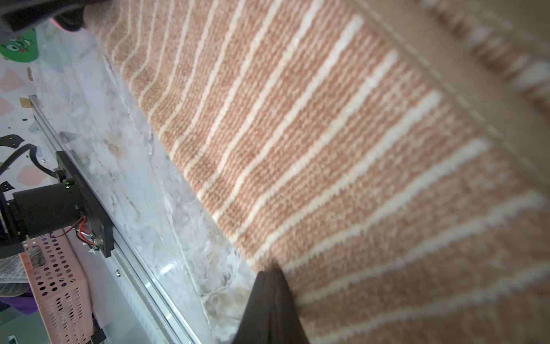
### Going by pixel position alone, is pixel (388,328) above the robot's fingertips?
no

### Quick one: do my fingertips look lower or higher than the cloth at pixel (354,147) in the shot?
lower

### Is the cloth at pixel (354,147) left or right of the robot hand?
right

